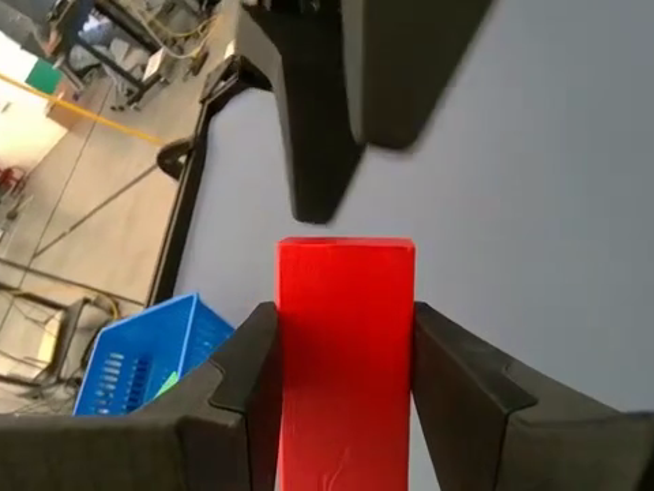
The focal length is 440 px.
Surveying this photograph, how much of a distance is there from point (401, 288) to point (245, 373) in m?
0.05

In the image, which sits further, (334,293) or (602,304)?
(602,304)

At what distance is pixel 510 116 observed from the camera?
0.28 meters

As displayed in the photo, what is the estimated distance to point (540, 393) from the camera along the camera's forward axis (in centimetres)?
6.4

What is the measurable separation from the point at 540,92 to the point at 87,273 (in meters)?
3.58

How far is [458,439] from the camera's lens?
0.08m

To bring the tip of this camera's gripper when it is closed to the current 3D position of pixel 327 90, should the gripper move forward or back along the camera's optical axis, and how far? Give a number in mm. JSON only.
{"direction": "forward", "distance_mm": 33}

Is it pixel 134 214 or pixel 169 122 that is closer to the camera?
pixel 134 214

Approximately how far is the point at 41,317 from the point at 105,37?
117.00 inches

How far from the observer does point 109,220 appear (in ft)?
11.39

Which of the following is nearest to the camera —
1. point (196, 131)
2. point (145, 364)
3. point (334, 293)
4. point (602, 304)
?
point (334, 293)

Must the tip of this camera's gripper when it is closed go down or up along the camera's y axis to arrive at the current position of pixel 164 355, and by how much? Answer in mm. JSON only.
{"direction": "down", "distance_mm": 85}

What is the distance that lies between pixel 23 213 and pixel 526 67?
251.65 inches

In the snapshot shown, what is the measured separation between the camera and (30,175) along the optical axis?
224.87 inches

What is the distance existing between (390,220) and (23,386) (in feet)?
10.13

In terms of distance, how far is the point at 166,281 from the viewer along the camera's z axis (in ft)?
1.55

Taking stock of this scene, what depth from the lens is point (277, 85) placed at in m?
0.15

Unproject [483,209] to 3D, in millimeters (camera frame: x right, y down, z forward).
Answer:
(92, -21, 267)

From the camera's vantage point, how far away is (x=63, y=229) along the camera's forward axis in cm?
419.5

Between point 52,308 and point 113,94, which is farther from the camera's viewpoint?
point 113,94

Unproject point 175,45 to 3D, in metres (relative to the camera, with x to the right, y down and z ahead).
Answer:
(-1.503, -1.970, 4.289)

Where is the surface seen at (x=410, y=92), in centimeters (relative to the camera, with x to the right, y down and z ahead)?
(1.6, -2.9, 8.4)

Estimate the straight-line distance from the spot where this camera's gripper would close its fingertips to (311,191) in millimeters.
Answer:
43

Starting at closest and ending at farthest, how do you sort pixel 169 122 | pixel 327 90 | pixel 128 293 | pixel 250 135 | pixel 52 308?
pixel 327 90, pixel 250 135, pixel 128 293, pixel 52 308, pixel 169 122

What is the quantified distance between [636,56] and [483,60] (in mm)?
100

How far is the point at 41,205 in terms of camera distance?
509.2cm

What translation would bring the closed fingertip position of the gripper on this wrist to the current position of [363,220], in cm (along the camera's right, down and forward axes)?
(2.1, -3.9, 21.9)
